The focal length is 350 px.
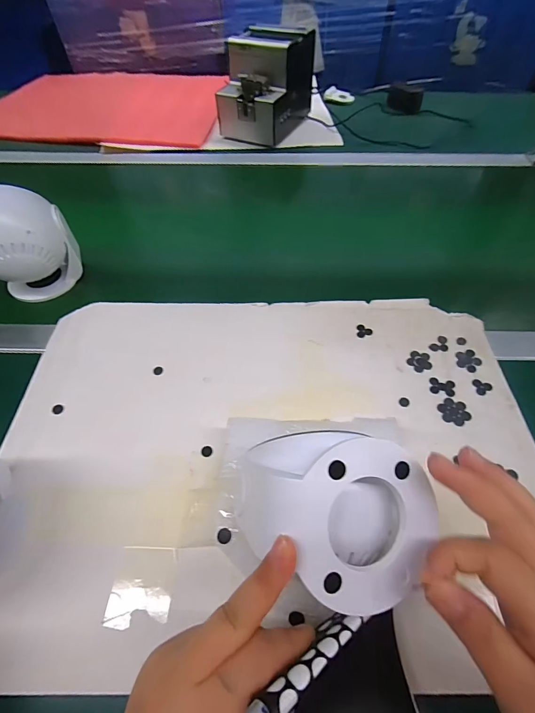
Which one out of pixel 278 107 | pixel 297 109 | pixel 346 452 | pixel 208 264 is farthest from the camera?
pixel 208 264

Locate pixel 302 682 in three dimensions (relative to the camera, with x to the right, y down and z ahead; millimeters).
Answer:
(15, 137, 146)

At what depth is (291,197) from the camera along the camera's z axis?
118.8cm

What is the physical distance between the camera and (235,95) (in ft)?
2.12

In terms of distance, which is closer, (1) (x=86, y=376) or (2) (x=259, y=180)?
(1) (x=86, y=376)

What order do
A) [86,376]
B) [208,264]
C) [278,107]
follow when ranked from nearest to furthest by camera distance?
1. [86,376]
2. [278,107]
3. [208,264]

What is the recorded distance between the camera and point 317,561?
0.562 feet

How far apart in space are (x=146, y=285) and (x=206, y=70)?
2.172ft

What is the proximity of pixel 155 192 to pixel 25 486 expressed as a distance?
1.06 m

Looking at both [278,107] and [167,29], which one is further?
[167,29]

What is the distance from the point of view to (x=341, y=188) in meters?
1.17

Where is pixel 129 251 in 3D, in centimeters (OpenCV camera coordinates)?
(-46.9, -35.6, 118.3)

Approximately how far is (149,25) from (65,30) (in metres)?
0.21

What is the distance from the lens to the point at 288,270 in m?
1.33

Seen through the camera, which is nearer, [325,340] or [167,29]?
[325,340]

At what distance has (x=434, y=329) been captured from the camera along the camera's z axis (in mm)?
400

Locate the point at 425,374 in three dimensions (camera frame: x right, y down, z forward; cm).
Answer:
(16.8, 1.9, 36.9)

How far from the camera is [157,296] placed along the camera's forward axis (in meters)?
1.27

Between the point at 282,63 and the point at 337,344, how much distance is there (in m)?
0.56

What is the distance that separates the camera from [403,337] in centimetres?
39.6

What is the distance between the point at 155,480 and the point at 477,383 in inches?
13.07

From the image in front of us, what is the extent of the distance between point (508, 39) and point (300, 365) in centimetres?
109.9

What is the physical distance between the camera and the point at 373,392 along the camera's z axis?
0.36 m
